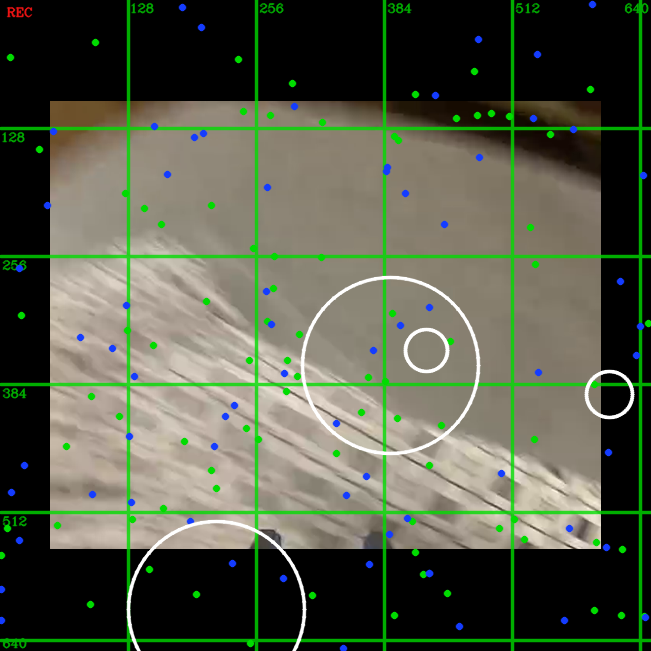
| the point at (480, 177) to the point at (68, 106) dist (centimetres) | 213.0 |
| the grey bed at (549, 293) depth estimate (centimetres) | 37.1 |
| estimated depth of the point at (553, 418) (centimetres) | 30.1 |
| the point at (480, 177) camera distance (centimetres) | 47.6 |
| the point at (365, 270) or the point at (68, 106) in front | point at (365, 270) |
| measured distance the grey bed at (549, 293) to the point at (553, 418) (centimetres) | 10.4 |
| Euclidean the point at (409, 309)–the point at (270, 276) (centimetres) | 9.5 |
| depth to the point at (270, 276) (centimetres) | 38.9 |
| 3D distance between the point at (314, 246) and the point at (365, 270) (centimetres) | 4.4 |
